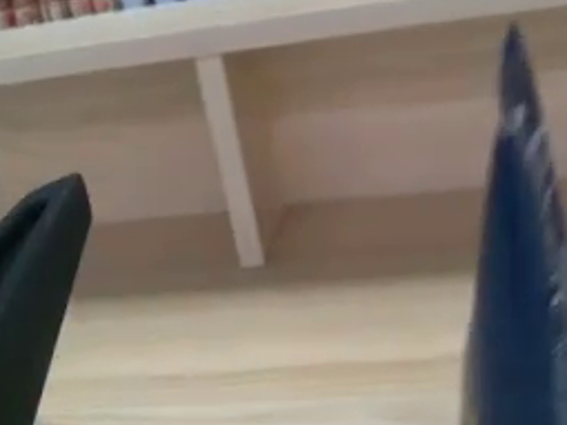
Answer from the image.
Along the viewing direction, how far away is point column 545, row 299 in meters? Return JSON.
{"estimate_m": 0.204}
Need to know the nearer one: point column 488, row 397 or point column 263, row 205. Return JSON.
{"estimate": "point column 488, row 397"}
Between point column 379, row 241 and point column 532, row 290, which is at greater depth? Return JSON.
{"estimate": "point column 379, row 241"}
